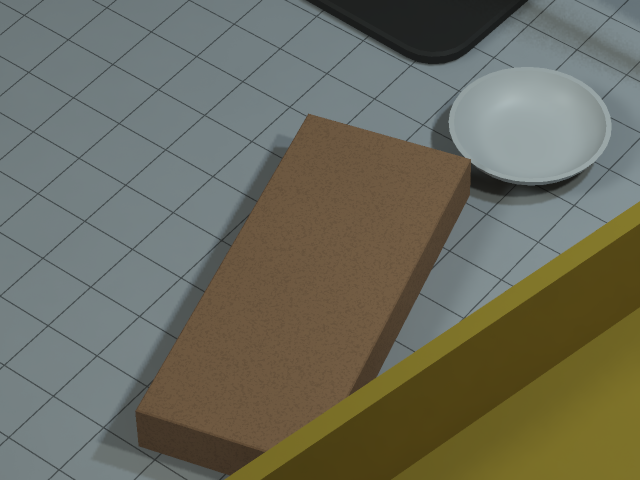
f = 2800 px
Query: What's the 3D distance the bowl near x=530, y=125 to the spot at pixel x=497, y=460, in m? Tell me briefly.
Result: Estimated: 0.25 m.
Query: What's the depth of the bowl near x=530, y=125 in this frame, in m? Tell me briefly.
Result: Somewhere near 1.62 m.
Query: How far away from the viewer does the box near x=305, y=294 sit, in m? Tell me briefly.
Result: I'd estimate 1.50 m.
Query: Where along the depth axis is the spot at pixel x=400, y=138, counting from the camera, in m? Tell me briefly.
Result: That's 1.62 m.
Query: Which of these two is further from the camera: the spot at pixel x=298, y=468, the spot at pixel x=570, y=164? Tell me briefly.
Result: The spot at pixel x=570, y=164 is the farther one.
Query: How far away does the spot at pixel x=406, y=181 sit from the point where this was shot, in m? Tell me briefly.
Result: Depth: 1.55 m.
Query: Range to the spot at pixel x=69, y=335, in m? Tell me briefly.
Result: The camera is 1.52 m from the spot at pixel x=69, y=335.
